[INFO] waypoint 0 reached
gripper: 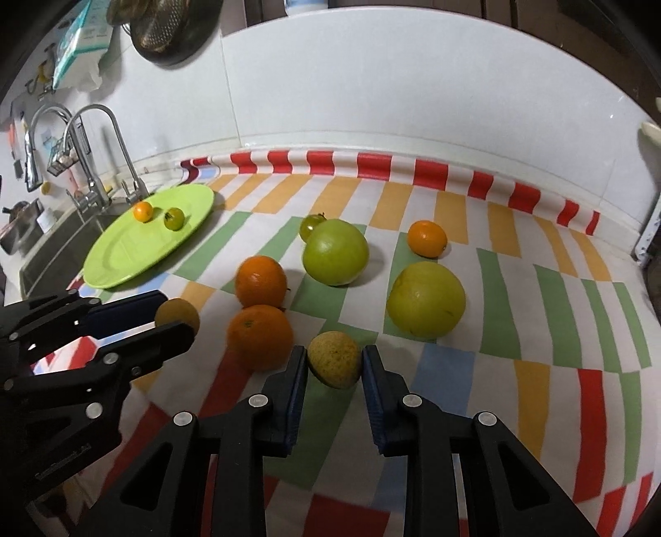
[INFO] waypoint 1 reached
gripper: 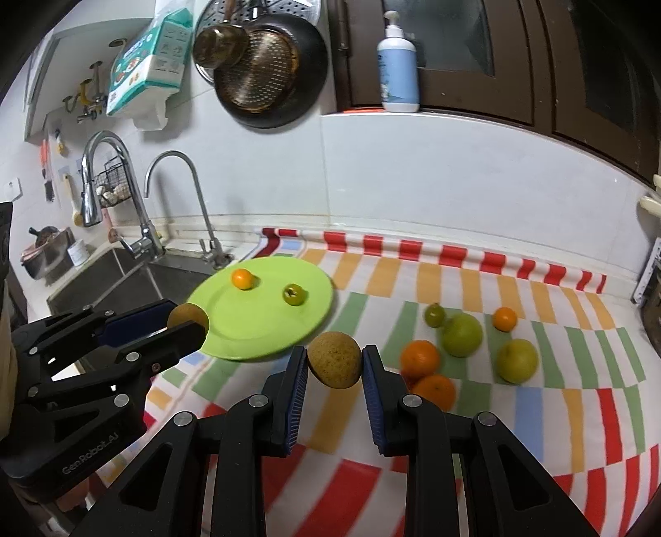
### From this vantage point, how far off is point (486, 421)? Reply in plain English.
The camera depth at point (486, 421) is 6 centimetres.

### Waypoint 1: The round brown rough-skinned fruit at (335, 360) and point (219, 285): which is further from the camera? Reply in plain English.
Of the round brown rough-skinned fruit at (335, 360) and point (219, 285), the more distant from the viewpoint is point (219, 285).

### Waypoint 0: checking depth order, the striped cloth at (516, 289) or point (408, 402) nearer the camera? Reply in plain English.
From the camera's viewpoint, the closer of the striped cloth at (516, 289) and point (408, 402) is point (408, 402).

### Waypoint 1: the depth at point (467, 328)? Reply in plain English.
In camera coordinates, point (467, 328) has a depth of 24 centimetres.

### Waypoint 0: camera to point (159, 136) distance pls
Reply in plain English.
The depth of point (159, 136) is 38 centimetres.

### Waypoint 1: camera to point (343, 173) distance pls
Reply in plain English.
Measured from the camera, point (343, 173) is 40 centimetres away.

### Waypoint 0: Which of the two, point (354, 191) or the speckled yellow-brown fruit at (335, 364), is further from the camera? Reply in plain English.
In terms of distance to the camera, between point (354, 191) and the speckled yellow-brown fruit at (335, 364) the larger belongs to point (354, 191).

